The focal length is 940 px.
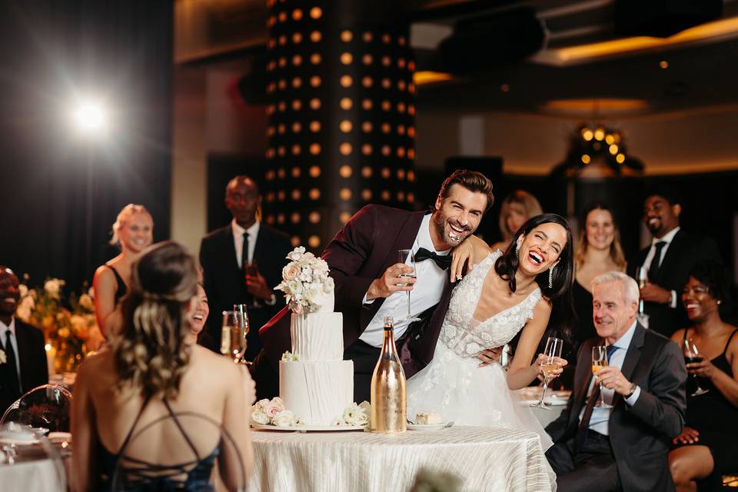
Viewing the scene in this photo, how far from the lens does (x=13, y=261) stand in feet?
29.2

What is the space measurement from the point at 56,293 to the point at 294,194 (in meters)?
2.36

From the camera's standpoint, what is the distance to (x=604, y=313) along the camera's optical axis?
432 centimetres

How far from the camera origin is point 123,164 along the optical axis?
954 cm

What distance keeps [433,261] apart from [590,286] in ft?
8.06

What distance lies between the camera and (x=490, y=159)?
12.3 meters

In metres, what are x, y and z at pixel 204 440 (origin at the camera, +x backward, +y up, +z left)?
(-2.28, -0.47, 0.40)

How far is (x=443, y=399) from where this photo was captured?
381 cm

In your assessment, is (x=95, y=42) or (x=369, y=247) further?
(x=95, y=42)

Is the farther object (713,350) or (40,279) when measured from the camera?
(40,279)

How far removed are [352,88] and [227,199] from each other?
1.95m

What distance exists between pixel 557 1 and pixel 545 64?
2.02m

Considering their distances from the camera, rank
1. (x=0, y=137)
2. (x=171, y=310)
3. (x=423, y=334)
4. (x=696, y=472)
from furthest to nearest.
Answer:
(x=0, y=137)
(x=696, y=472)
(x=423, y=334)
(x=171, y=310)

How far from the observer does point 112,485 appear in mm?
2146

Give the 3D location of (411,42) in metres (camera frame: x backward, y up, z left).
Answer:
(-10.34, 2.23, -0.47)

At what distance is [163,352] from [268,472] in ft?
2.90

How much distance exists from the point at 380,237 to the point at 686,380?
172 cm

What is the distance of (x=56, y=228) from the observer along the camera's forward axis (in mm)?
9094

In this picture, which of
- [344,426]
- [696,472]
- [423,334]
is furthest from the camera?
[696,472]

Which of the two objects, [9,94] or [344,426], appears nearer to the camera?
[344,426]

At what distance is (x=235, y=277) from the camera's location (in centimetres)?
644

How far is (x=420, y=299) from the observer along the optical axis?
12.8ft

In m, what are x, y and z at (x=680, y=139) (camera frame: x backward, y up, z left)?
(-15.39, 1.74, -5.08)
